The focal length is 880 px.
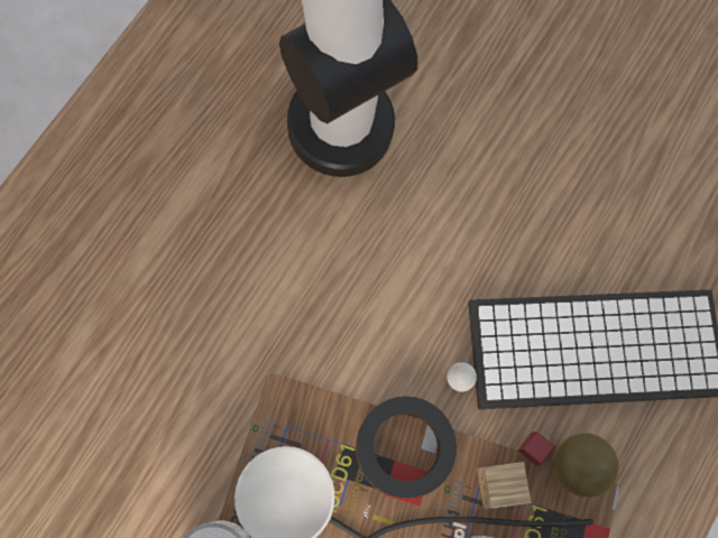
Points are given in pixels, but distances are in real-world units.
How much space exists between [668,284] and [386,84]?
1.459 ft

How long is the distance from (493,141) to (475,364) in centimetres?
29.0

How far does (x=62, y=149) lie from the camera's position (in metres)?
1.083

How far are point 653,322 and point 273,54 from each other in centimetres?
58.1

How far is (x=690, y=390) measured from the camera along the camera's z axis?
1043mm

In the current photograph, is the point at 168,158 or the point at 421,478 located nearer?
the point at 421,478

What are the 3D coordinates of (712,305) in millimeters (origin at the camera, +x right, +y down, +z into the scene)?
(431, 44, 1072)

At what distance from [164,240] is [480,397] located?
420 mm

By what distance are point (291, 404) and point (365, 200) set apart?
267 mm

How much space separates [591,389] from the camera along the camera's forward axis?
1.032m

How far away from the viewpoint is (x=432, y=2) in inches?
46.00

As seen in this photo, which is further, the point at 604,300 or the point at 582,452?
the point at 604,300

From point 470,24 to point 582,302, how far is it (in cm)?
39.8

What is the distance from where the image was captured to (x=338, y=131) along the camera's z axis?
3.377 feet

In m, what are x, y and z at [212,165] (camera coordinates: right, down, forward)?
(-0.181, -0.128, 1.090)

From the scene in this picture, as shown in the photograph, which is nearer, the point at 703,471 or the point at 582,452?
the point at 582,452

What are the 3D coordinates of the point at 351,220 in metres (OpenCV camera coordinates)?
(-0.009, -0.060, 1.084)

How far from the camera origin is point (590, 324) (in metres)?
1.053

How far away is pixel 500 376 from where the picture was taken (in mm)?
1032

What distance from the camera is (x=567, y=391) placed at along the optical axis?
103.1 centimetres

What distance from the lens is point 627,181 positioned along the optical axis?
44.16 inches
